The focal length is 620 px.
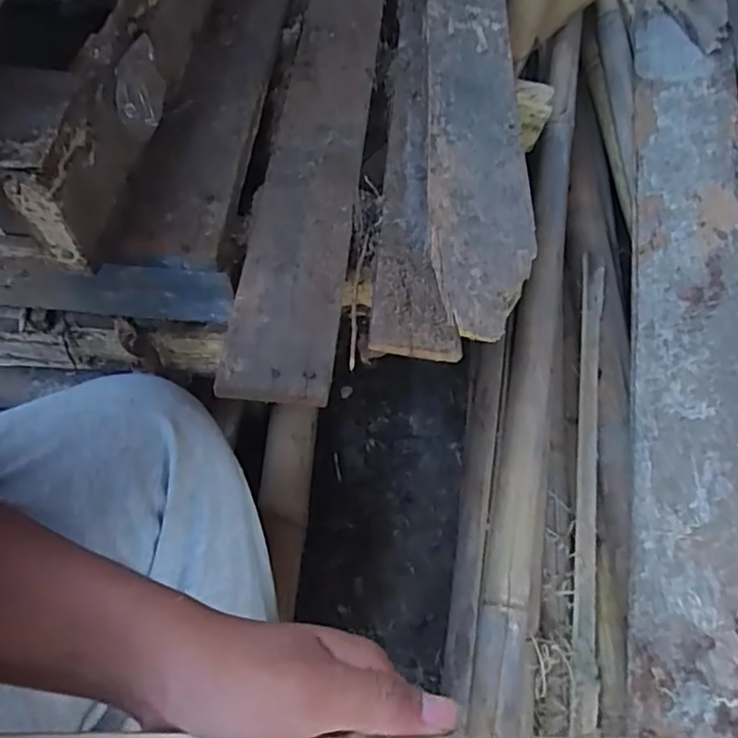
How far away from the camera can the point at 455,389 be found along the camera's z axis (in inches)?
36.20

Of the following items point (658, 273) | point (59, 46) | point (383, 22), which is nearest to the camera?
point (59, 46)

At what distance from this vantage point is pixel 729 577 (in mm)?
576

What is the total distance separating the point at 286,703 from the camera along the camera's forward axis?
24.4 cm

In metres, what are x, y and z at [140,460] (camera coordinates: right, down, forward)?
(-0.152, 0.059, 0.415)

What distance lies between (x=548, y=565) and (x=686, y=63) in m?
0.656

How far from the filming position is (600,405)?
73.3cm

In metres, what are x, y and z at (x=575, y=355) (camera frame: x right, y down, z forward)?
(0.265, -0.021, 0.808)

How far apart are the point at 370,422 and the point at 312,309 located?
1.589ft

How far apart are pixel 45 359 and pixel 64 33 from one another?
333 mm

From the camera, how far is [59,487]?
388 mm

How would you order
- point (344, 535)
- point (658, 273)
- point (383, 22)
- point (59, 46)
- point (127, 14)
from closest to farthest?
point (127, 14) < point (59, 46) < point (383, 22) < point (658, 273) < point (344, 535)

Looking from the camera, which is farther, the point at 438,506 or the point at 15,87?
the point at 438,506

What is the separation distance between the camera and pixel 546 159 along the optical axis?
2.362ft

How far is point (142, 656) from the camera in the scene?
272mm

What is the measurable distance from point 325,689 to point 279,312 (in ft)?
0.881

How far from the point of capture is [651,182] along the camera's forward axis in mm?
749

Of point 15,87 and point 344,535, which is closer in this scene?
point 15,87

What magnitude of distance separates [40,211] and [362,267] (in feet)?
0.771

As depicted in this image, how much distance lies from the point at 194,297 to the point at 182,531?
0.189 m

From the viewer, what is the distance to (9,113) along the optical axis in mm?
349

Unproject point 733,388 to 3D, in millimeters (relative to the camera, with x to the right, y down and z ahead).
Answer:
(358, 16, 627)
